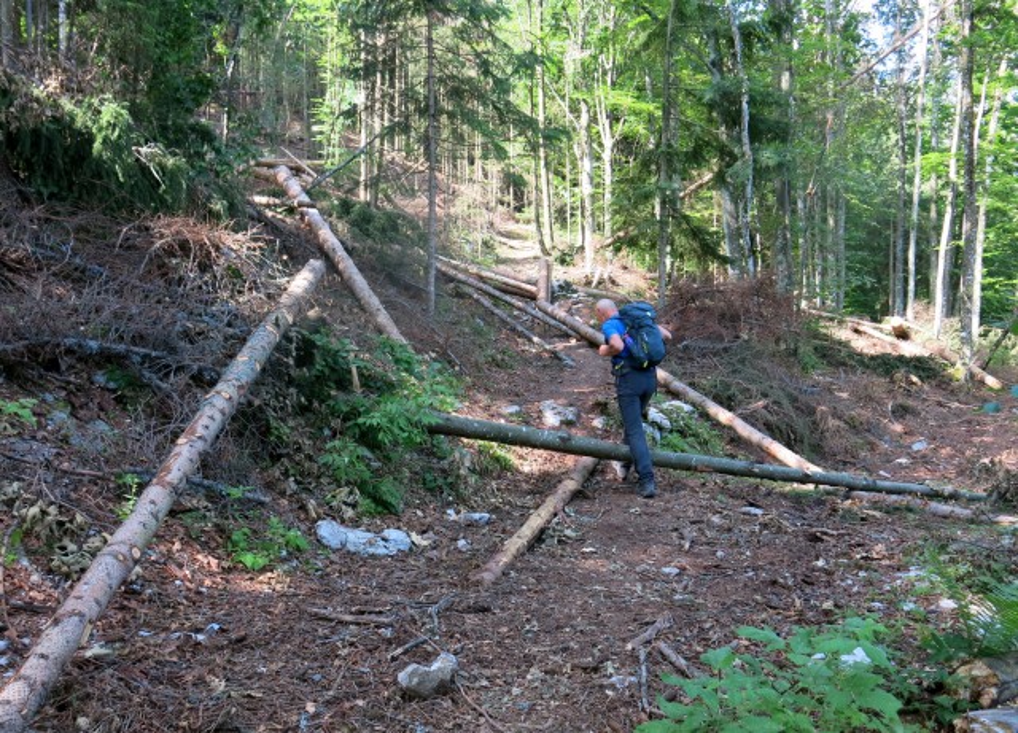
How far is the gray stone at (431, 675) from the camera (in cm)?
361.3
